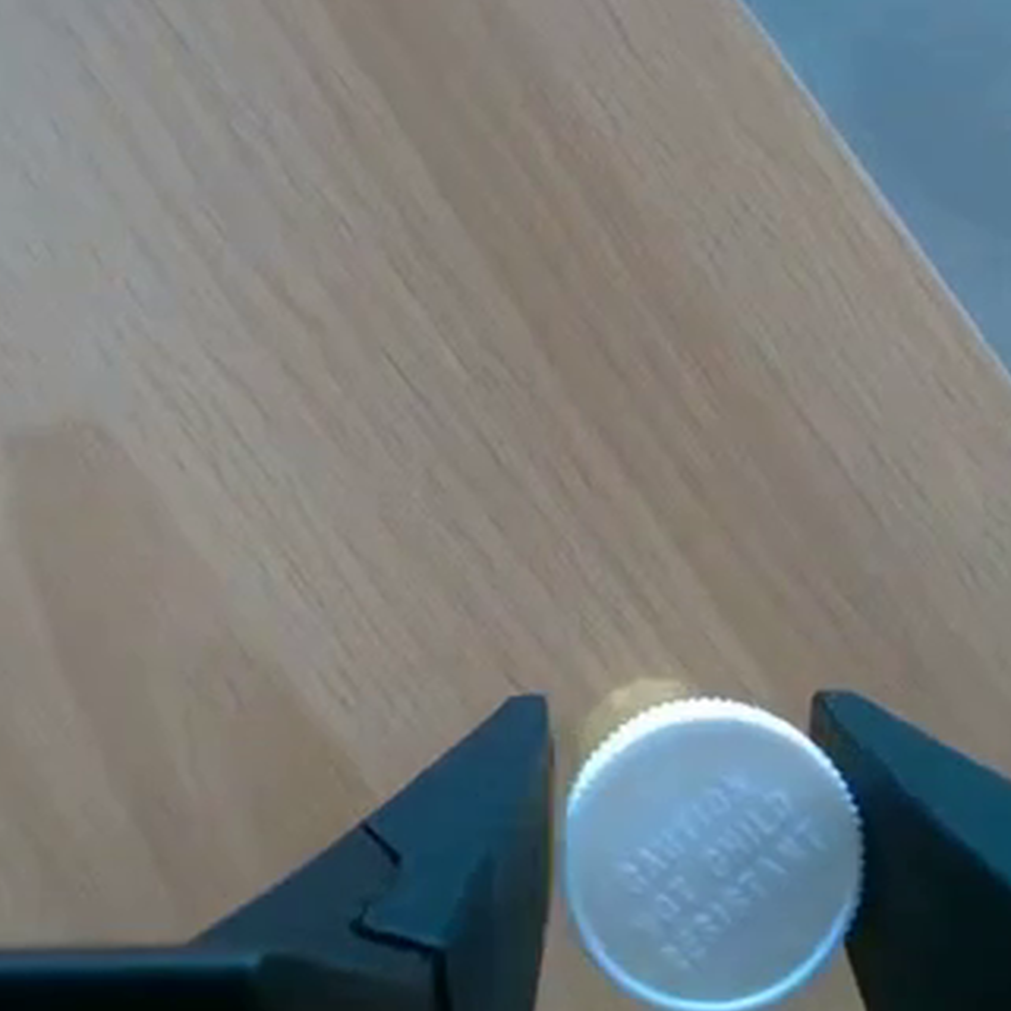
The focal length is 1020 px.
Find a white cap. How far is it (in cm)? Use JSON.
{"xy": [713, 858], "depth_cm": 8.6}
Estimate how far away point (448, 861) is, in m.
0.068
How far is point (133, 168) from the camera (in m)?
0.141
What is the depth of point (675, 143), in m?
0.153
